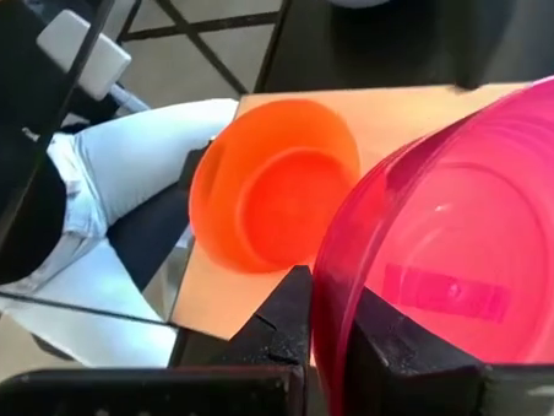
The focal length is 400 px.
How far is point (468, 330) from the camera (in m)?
0.140
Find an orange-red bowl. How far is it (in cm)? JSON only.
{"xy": [269, 184], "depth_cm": 29.6}
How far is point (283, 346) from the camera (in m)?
0.064
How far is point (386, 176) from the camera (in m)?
0.101
